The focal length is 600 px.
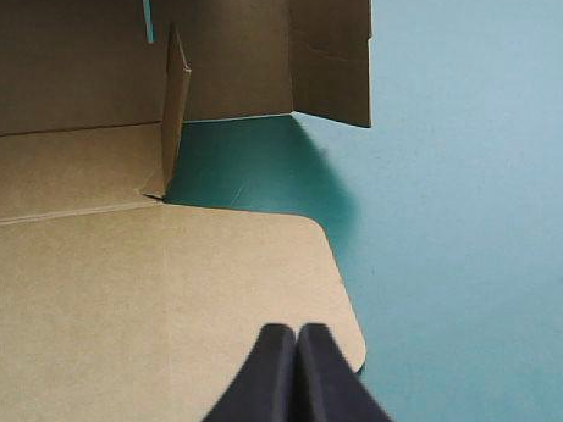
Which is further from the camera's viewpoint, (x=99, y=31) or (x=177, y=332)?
(x=99, y=31)

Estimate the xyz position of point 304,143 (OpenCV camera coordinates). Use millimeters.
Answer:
(17, -51, 451)

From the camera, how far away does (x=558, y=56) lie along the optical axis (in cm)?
56.1

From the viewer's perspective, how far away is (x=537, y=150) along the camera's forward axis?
0.450m

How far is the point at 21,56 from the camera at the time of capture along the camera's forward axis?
1.326ft

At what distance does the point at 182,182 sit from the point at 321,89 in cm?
12.3

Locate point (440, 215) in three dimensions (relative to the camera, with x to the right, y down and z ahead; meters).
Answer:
(0.104, 0.003, 0.393)

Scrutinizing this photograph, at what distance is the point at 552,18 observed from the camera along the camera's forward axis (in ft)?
2.044

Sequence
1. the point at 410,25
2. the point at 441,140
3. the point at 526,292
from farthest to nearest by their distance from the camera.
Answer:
the point at 410,25, the point at 441,140, the point at 526,292

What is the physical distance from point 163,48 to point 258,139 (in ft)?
0.308

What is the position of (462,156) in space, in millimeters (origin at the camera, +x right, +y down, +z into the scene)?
(133, -40, 442)

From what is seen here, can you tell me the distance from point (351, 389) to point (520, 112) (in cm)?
44.9

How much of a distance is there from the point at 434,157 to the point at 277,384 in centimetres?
37.1

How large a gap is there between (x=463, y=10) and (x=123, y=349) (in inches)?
20.12

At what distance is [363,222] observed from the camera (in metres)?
0.387

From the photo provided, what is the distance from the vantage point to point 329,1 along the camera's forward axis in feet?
1.305

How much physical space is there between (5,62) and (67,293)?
172 mm

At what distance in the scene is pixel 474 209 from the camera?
39.9 cm

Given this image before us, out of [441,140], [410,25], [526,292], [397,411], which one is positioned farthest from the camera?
[410,25]

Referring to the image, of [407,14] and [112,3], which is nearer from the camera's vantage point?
[112,3]

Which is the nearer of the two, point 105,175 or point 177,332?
point 177,332

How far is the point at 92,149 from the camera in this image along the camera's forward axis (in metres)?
0.429

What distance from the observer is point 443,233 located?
1.248 ft
